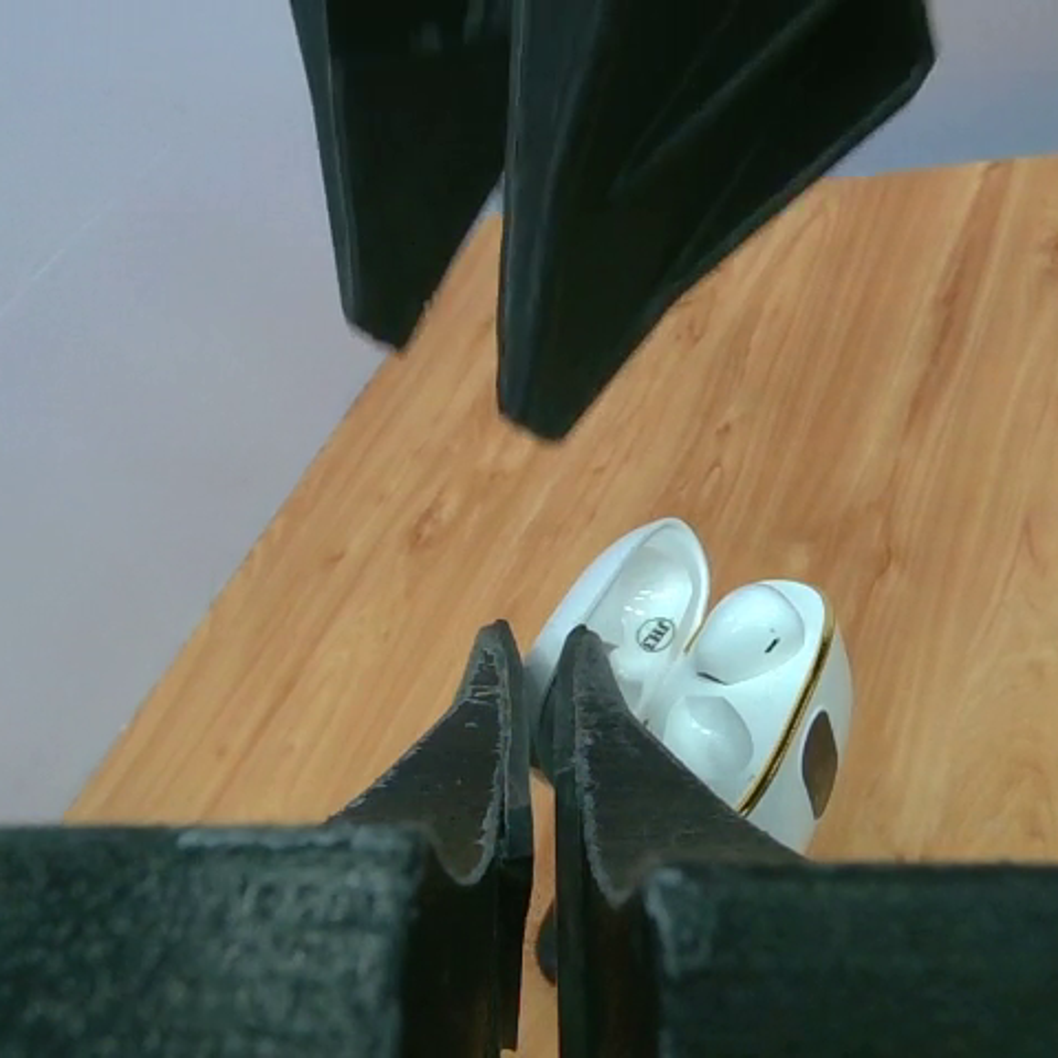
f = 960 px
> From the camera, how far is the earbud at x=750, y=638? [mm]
Approx. 150 mm
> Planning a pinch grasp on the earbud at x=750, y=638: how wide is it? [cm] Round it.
Approx. 2 cm
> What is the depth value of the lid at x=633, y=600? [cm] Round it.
Approx. 16 cm
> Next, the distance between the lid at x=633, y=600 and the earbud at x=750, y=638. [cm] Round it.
Approx. 2 cm
